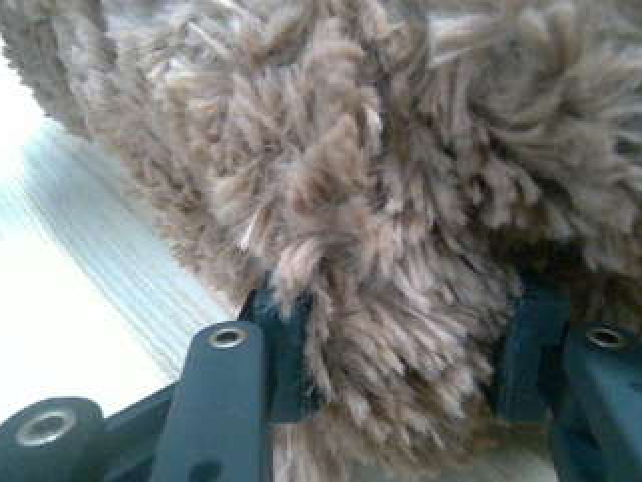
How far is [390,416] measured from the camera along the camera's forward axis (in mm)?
75

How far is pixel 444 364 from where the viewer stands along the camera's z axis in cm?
7.2

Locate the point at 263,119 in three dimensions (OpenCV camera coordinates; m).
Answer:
(-0.010, -0.021, 0.078)

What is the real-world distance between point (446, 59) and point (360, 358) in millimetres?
50

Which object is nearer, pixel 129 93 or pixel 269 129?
pixel 269 129

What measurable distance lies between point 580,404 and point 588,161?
35 millimetres

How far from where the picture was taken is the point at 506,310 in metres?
0.07

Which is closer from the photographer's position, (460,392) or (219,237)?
(460,392)

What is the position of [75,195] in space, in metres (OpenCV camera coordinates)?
(-0.106, -0.020, 0.196)

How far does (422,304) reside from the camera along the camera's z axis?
72 mm

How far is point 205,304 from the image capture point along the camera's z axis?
0.495ft

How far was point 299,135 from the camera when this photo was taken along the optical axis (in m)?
0.07

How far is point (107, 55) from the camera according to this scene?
0.11 m

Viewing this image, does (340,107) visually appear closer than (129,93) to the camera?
Yes

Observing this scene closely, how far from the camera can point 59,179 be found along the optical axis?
8.08 inches

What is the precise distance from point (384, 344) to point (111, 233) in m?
0.14

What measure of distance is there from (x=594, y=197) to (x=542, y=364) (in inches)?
1.16
